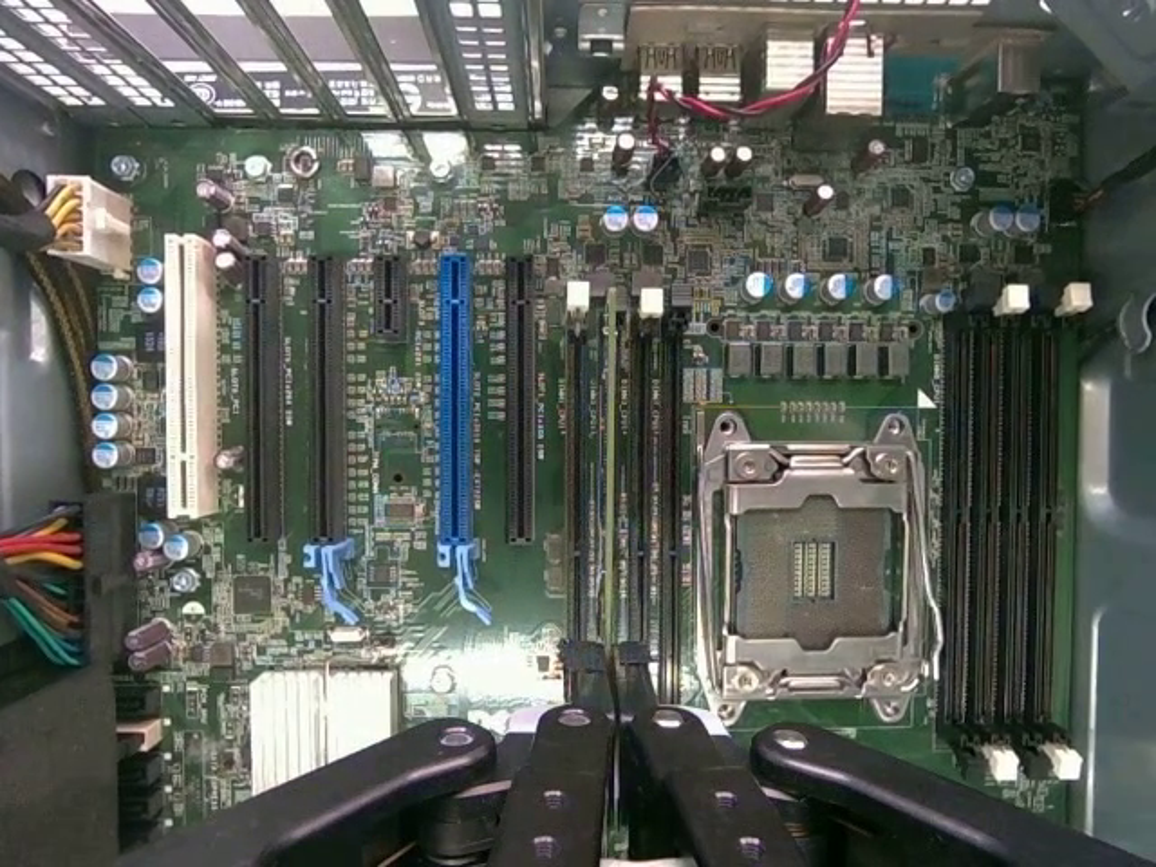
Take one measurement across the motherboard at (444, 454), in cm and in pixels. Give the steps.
True size ≈ 31.7 cm
Endpoints: (100, 457), (1071, 451)
Size in pixels = √((1071 − 100)² + (457 − 451)²) = 971 px
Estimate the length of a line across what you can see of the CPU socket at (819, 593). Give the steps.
True size ≈ 8.3 cm
Endpoints: (819, 443), (819, 696)
Size in pixels = 696 − 443 = 253 px
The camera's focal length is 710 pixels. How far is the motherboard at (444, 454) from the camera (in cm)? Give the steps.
Distance from the camera = focal length × true size ÷ size in pixels = 710 × 31.7 ÷ 971 = 23.2 cm
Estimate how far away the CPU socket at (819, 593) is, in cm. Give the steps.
Distance from the camera = focal length × true size ÷ size in pixels = 710 × 8.3 ÷ 253 = 23.3 cm
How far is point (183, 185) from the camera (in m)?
0.227
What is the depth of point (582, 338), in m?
0.230
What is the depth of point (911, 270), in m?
0.236
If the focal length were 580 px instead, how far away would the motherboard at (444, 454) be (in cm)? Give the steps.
Distance from the camera = focal length × true size ÷ size in pixels = 580 × 31.7 ÷ 971 = 18.9 cm
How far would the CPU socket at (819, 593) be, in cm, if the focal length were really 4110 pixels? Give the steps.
Distance from the camera = focal length × true size ÷ size in pixels = 4110 × 8.3 ÷ 253 = 134.8 cm
